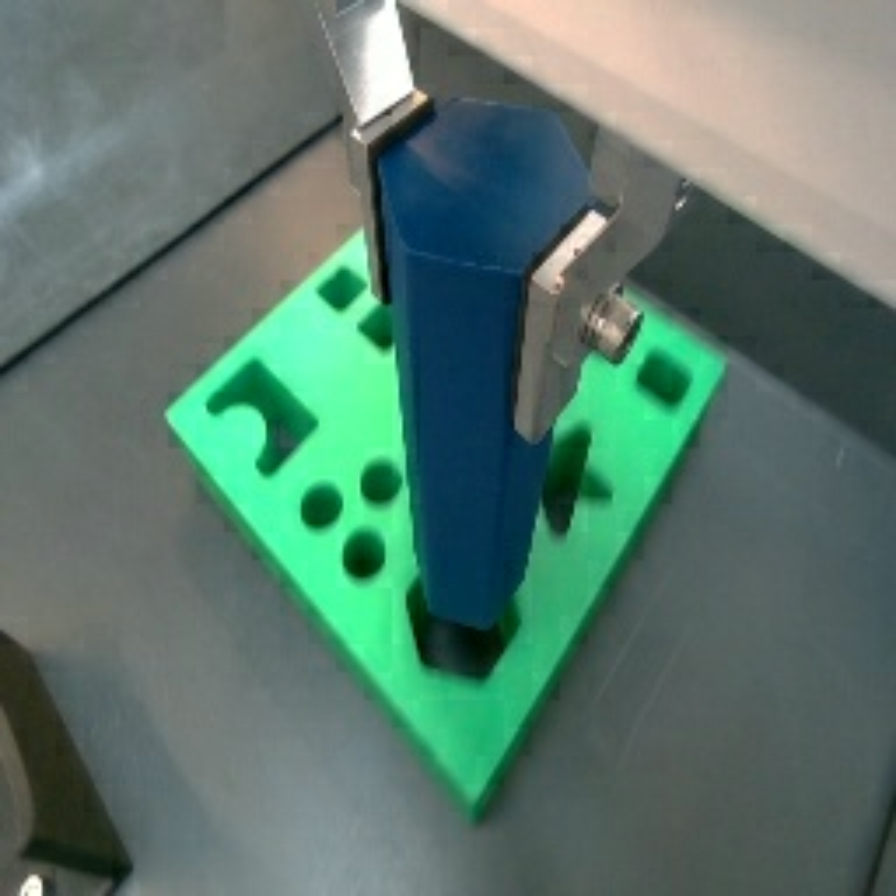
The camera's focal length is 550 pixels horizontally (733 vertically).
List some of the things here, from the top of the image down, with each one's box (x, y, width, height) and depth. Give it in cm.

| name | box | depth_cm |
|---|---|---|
| green board with holes | [168, 234, 556, 582] | 34.3 |
| black plastic part | [0, 634, 133, 252] | 22.1 |

